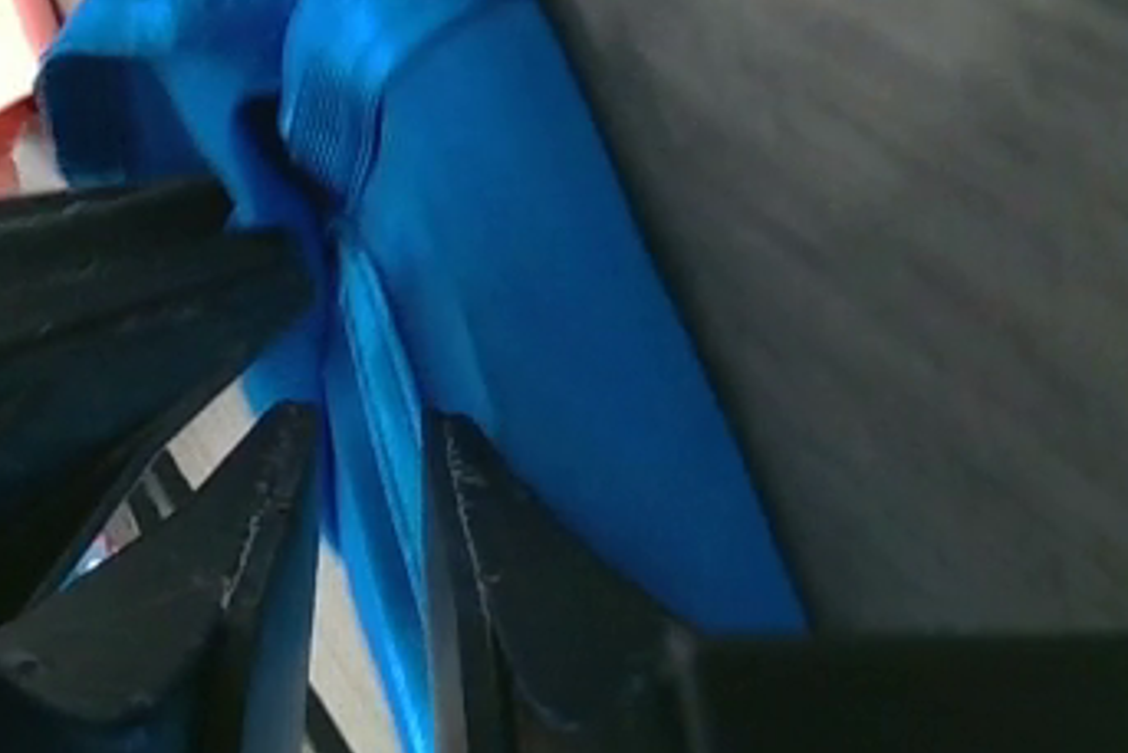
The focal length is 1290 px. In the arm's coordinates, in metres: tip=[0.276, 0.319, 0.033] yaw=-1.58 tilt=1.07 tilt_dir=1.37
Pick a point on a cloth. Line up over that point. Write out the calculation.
Cloth: at (363, 67)
Spot straight below the gripper: (369, 430)
Offset right in the image ≈ -0.001 m
Offset up in the image ≈ 0.048 m
Image right, in the arm's axes = (cos(yaw), sin(yaw)) = (cos(-1.58), sin(-1.58)) = (-0.009, -1.000)
Image up, in the arm's axes = (-sin(yaw), cos(yaw)) = (1.000, -0.009)
Move = offset right × image right + offset up × image up = -0.001 × (-0.009, -1.000) + 0.048 × (1.000, -0.009) = (0.048, 0.001) m
Goal = tip + move = (0.276, 0.319) + (0.048, 0.001) = (0.324, 0.320) m
Distance to move = √(0.048² + 0.001²) = 0.048 m
Already lined up (within 0.02 m)? 0.048 ≥ 0.02, so no
